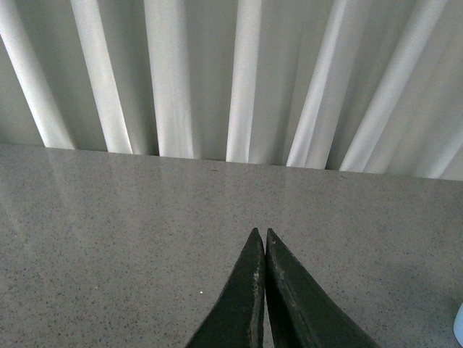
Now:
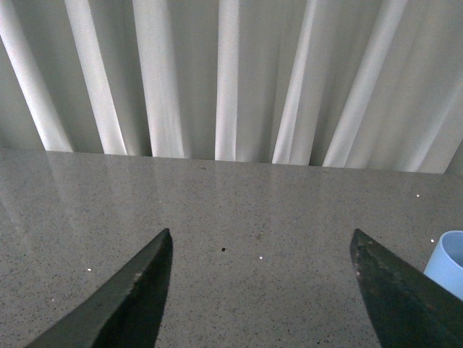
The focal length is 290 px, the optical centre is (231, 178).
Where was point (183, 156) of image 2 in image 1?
[192, 156]
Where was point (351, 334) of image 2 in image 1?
out of view
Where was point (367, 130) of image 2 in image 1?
[390, 134]
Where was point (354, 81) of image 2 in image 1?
[380, 82]
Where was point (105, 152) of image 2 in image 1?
[109, 150]
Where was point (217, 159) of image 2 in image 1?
[228, 160]
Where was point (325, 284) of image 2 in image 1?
[352, 308]
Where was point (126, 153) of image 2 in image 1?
[131, 151]
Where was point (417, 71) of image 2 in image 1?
[450, 72]
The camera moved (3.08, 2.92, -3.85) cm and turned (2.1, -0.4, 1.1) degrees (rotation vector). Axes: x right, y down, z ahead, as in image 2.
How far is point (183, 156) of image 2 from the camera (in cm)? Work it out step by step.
Same point in image 1: (192, 156)
Lens distortion: small
Without the rotation = (192, 156) rotated by (-2.1, 0.4, -1.1) degrees = (194, 167)
Disparity in x = 194 − 183 = 11 px
Pixels from centre = 194 − 231 = -37 px
Depth = (focal length × move right − pixels from centre × move ahead) ÷ disparity = (290 × 3.08 − (-37) × (-3.85)) ÷ 11 = (893.2 − 142.45) ÷ 11 = 750.75 ÷ 11 = 68.2 cm
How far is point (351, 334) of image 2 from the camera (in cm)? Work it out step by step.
Same point in image 1: out of view, so can't triangulate
Depth ≈ 34.0 cm
